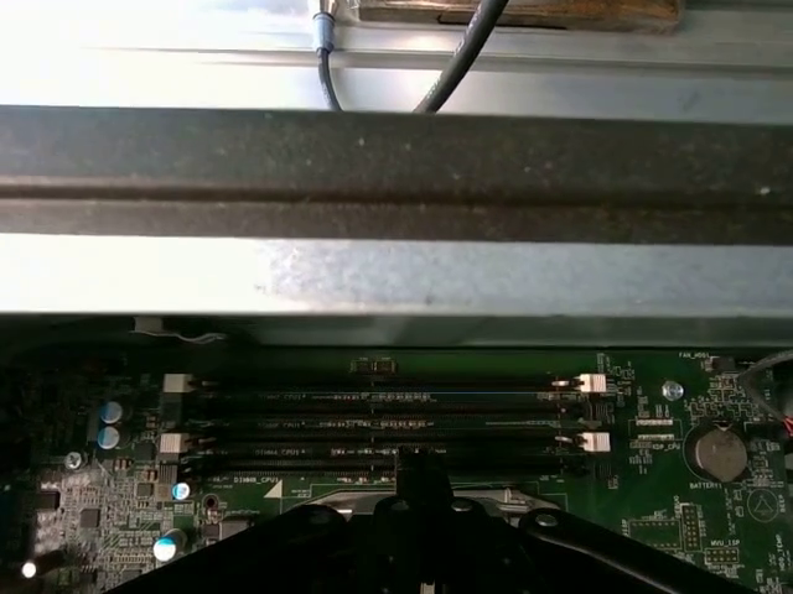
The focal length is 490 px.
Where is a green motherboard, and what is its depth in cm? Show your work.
Position in the image: (216, 454)
Endpoints: (29, 471), (784, 471)
Span in pixels = 784 − 29 = 755 px
True span ≈ 29.2 cm
Distance from the camera = focal length × true span ÷ span in pixels = 490 × 29.2 ÷ 755 = 19.0 cm
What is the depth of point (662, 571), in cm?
8.4
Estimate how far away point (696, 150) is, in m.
0.045
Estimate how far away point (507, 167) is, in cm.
4.4
